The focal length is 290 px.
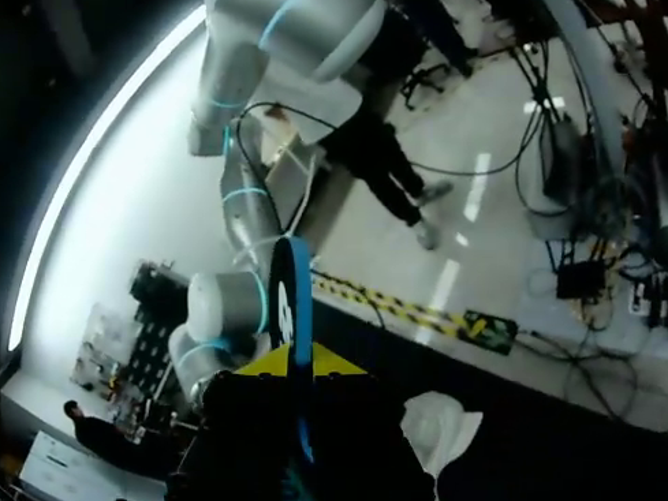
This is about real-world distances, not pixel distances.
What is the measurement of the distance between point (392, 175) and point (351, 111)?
0.497m

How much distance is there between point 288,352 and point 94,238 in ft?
10.616

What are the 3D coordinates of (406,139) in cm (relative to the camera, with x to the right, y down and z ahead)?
(67.7, -99.0, 243.5)

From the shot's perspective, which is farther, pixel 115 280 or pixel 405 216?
pixel 115 280

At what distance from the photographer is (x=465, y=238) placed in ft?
4.789

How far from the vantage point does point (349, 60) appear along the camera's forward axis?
0.249 metres

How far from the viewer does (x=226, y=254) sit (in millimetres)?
2958

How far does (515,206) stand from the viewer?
4.115 feet

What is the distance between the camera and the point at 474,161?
1.636 metres

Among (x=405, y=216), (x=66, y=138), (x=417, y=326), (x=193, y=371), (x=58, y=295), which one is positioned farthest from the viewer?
(x=58, y=295)

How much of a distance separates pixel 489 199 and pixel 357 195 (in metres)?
1.422

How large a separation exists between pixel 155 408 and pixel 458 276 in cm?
273.0

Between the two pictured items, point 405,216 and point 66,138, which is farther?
point 66,138

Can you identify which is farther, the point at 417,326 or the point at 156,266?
the point at 156,266

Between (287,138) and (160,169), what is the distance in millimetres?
1396

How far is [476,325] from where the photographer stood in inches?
45.89

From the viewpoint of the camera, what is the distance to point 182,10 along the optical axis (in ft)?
6.862

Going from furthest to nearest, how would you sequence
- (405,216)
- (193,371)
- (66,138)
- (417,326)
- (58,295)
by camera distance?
(58,295)
(66,138)
(405,216)
(417,326)
(193,371)

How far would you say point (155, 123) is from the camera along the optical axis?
96.22 inches

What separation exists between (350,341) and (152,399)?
253.8 centimetres

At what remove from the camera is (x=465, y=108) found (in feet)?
6.339

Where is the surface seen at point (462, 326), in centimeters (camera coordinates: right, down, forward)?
(60.4, 35.8, 122.3)

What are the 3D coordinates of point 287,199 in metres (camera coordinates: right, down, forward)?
(-0.538, -0.590, 3.304)
